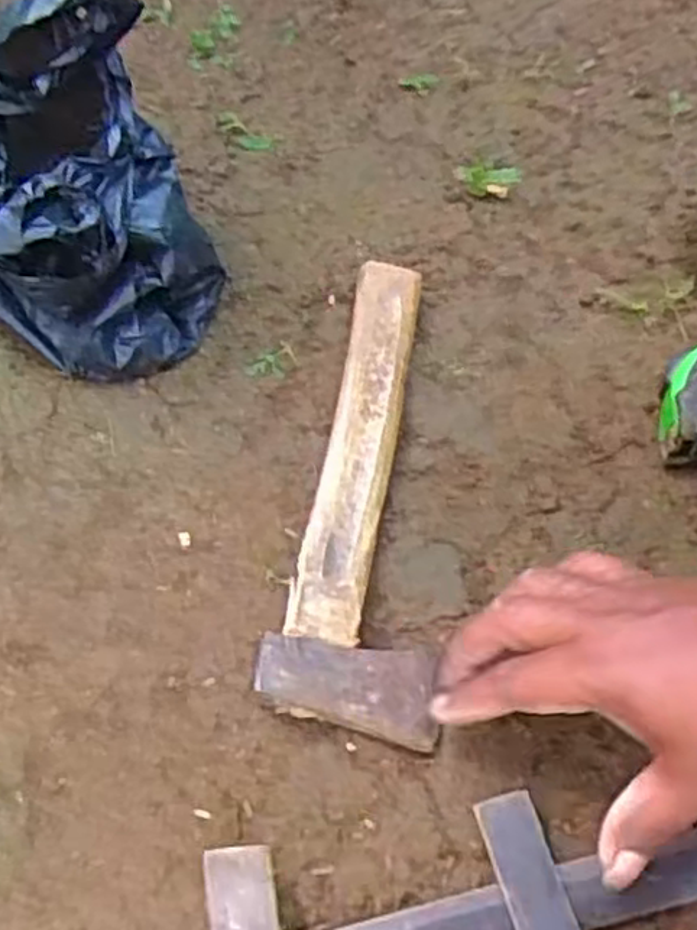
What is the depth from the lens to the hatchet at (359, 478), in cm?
51.0
